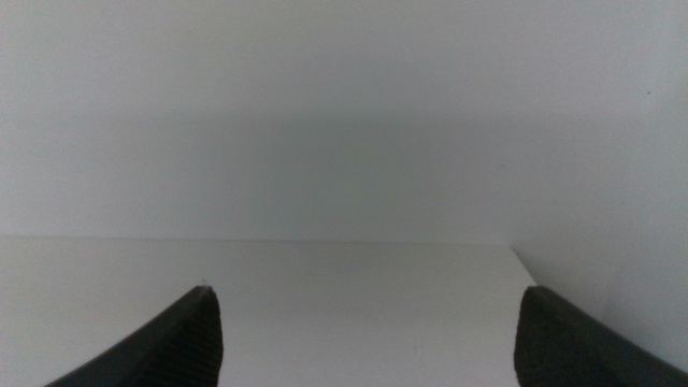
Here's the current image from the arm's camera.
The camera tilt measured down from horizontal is 19°.
